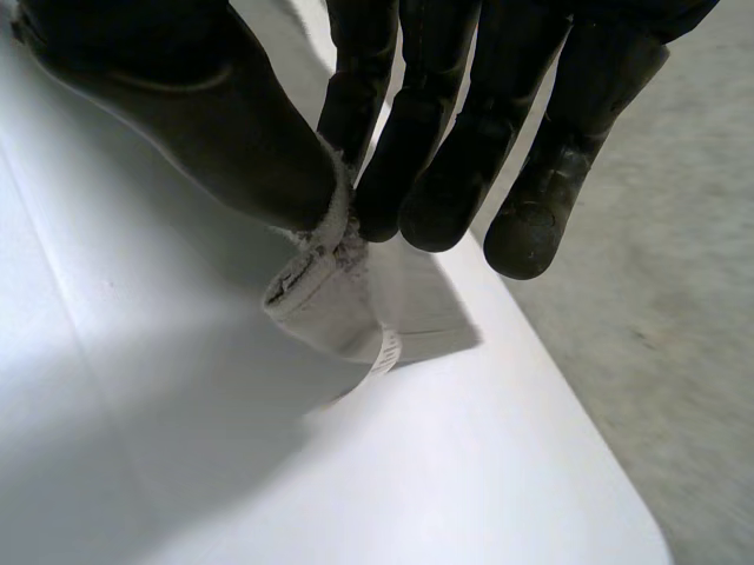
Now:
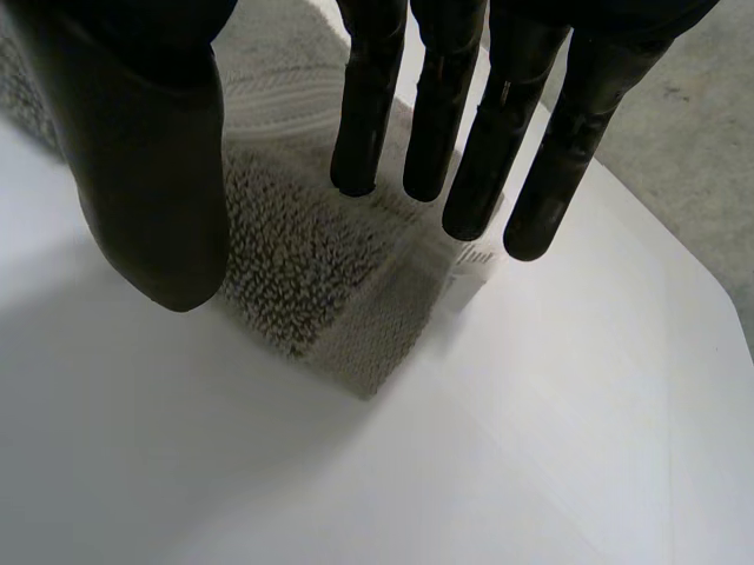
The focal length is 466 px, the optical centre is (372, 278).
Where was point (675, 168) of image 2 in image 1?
[632, 406]
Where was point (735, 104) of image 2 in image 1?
[692, 366]
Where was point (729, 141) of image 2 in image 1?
[684, 398]
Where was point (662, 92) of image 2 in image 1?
[630, 334]
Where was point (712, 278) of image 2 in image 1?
[652, 528]
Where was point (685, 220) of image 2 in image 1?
[635, 458]
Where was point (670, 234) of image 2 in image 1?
[618, 470]
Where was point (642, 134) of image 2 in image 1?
[606, 365]
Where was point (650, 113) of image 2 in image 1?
[616, 349]
